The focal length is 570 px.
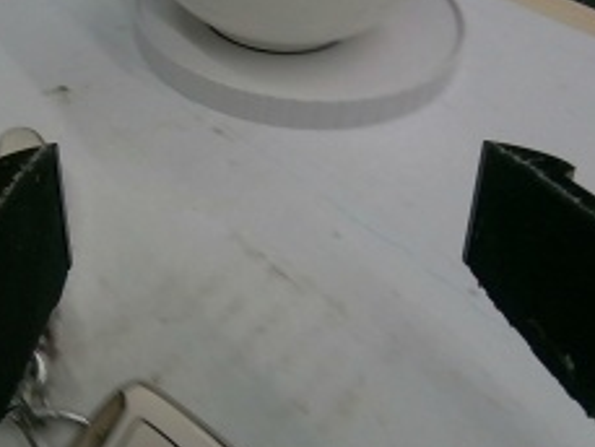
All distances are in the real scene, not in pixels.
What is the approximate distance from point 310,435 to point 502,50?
23.0 cm

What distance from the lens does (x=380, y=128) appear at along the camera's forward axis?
249 millimetres

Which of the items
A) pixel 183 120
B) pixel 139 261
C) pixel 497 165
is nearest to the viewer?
pixel 497 165

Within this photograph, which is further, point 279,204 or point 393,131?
point 393,131

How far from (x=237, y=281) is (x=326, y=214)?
0.148 feet

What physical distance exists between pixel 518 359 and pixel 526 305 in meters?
0.09

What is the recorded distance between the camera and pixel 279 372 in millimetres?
167

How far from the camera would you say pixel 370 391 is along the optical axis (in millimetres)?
168

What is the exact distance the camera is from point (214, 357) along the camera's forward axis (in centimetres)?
16.7

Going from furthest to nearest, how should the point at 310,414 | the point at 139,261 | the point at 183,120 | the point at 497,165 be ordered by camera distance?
the point at 183,120
the point at 139,261
the point at 310,414
the point at 497,165

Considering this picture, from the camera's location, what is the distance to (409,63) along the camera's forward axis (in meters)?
0.26

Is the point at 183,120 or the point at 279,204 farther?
the point at 183,120

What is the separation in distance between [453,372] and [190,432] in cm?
8.2

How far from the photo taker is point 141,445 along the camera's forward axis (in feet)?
0.43

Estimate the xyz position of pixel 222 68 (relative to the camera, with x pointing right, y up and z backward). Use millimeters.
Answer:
(-33, 67, -242)

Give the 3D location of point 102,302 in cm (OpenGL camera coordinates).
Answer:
(-6.2, -2.5, -17.3)

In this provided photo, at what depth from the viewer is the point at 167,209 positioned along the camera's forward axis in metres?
0.20

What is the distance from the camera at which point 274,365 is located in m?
0.17

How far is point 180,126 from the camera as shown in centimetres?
23.4

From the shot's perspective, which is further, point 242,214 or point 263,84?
point 263,84

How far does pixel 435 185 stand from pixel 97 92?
0.15 meters

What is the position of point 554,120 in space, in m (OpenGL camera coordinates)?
(0.113, 0.046, -0.267)

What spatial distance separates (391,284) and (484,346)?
3.4cm
